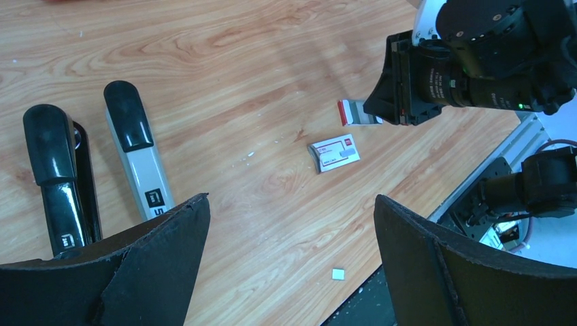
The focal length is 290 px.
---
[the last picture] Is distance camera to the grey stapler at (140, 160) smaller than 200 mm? Nope.
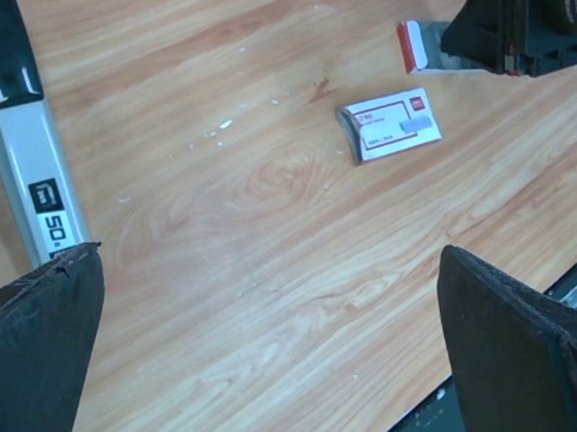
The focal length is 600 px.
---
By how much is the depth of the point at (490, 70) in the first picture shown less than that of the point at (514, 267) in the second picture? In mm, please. 219 mm.
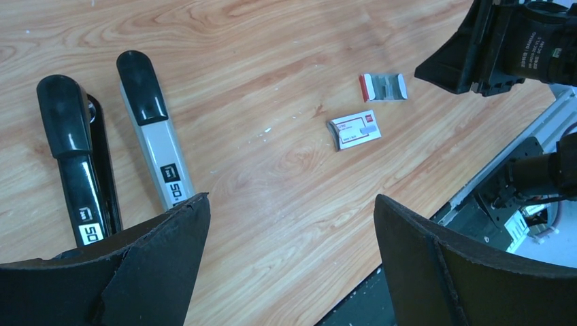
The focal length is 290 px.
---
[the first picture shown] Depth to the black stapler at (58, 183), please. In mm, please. 225 mm.
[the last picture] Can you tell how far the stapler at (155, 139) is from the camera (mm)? 250 mm.
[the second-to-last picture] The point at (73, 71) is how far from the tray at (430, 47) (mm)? 249 mm.
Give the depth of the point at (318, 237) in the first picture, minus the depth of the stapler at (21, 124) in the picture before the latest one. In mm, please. 83 mm.
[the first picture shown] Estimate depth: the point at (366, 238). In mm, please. 391 mm.
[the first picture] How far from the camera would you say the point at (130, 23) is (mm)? 332 mm.
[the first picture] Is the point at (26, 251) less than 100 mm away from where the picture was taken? Nope.
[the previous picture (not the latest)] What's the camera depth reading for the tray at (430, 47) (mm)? 432 mm.
